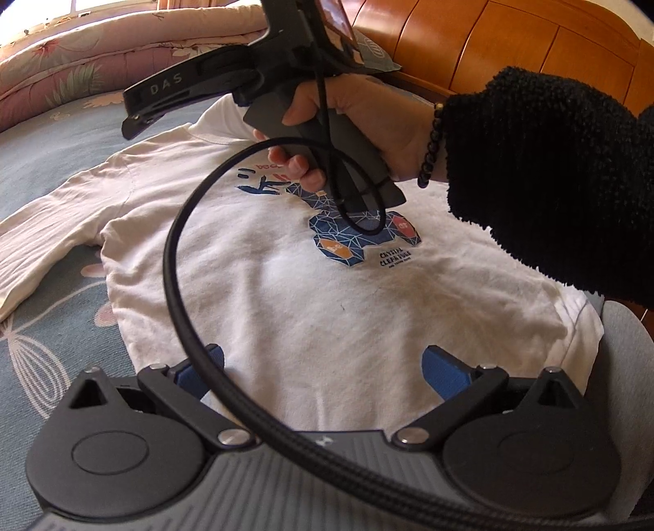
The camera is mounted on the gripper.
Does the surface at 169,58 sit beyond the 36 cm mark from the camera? Yes
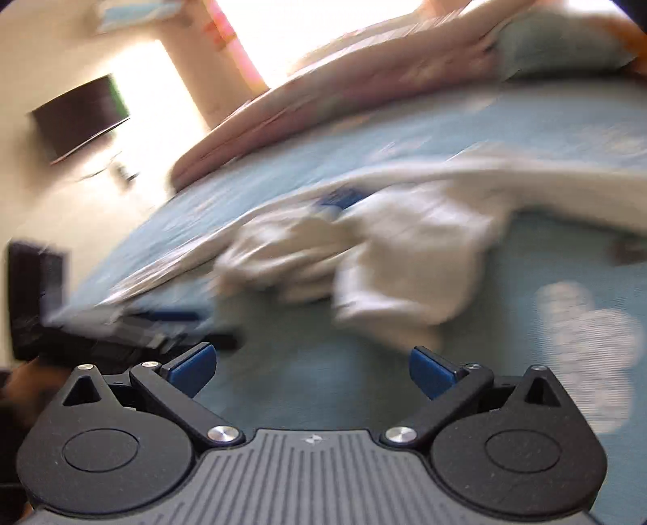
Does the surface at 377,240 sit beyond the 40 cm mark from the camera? No
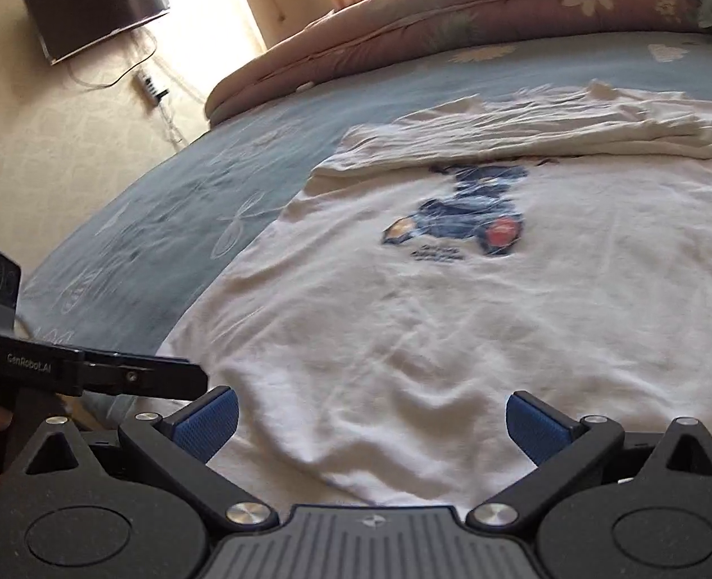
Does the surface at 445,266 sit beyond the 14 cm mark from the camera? Yes
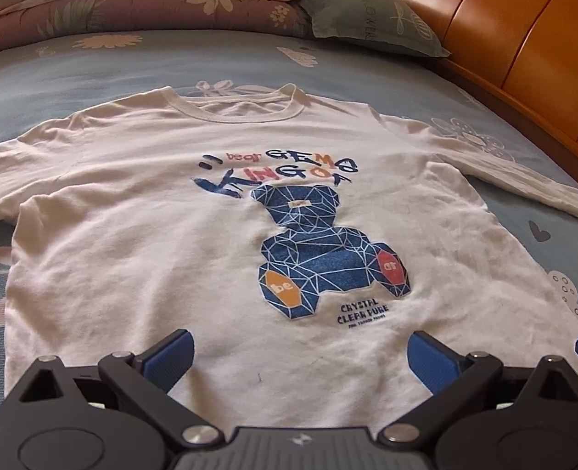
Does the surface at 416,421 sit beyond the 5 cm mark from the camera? Yes
